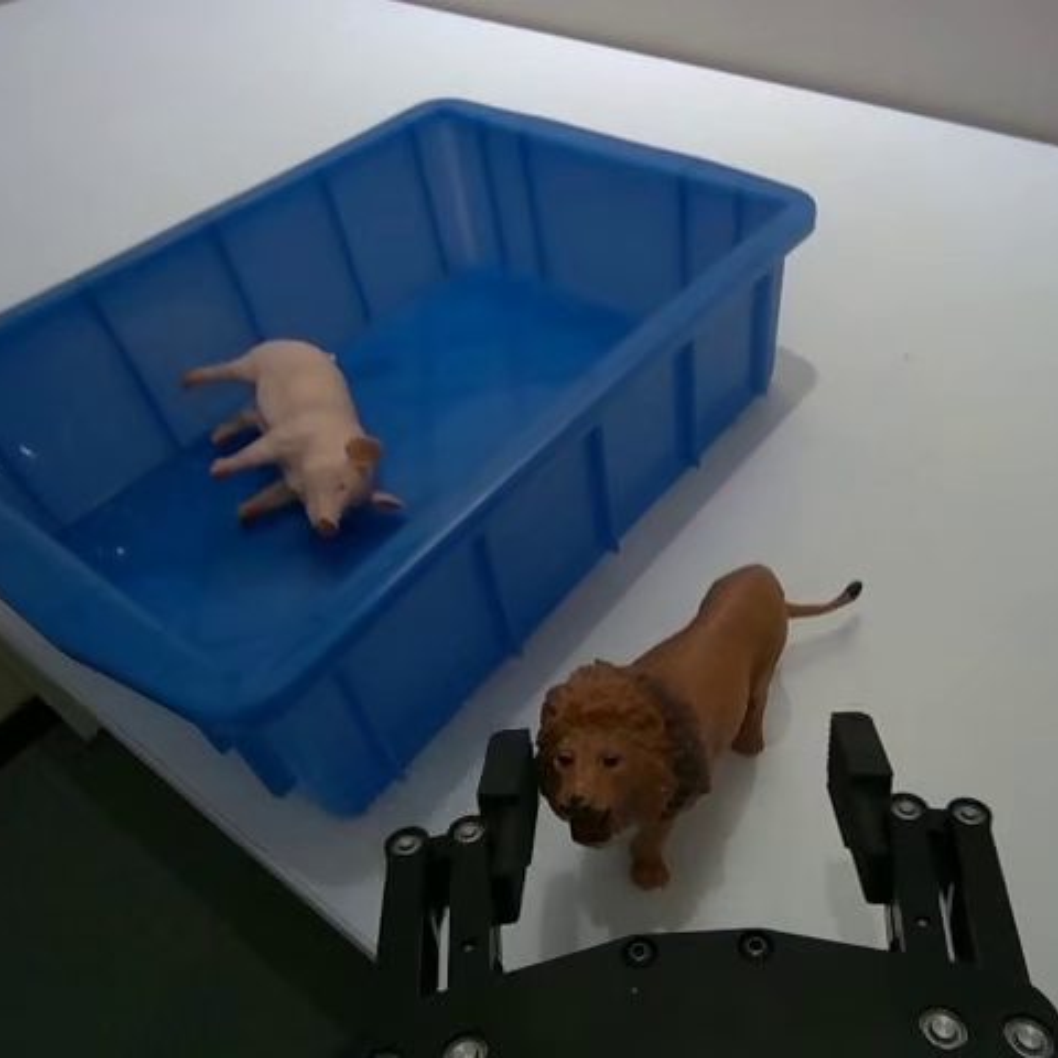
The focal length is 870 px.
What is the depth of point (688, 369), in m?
0.27
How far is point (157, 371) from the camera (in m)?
0.29
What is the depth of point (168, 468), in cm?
30.6
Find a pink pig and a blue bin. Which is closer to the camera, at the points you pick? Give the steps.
Pink pig: pixel (300, 413), depth ≈ 28.0 cm
Blue bin: pixel (541, 298), depth ≈ 37.6 cm
Comparison: 28.0 < 37.6
Closer: pink pig
